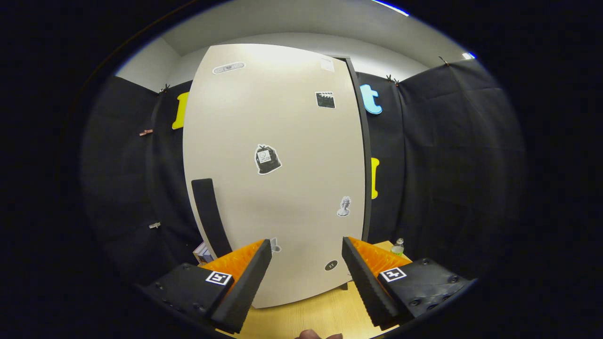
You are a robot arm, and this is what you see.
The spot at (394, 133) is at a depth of 0.892 m.
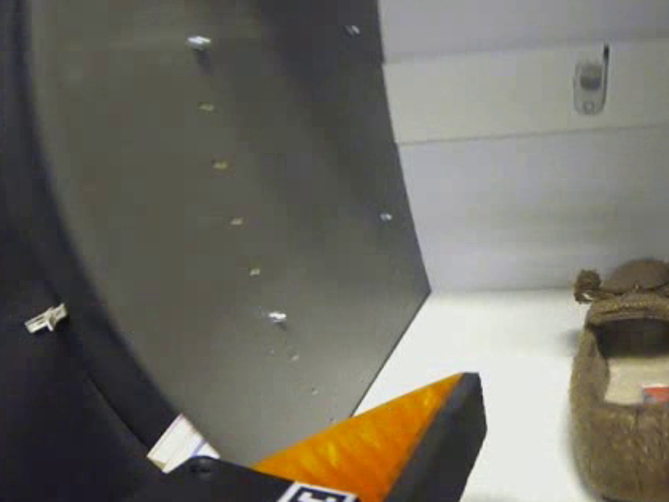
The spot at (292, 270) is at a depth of 0.316 m.
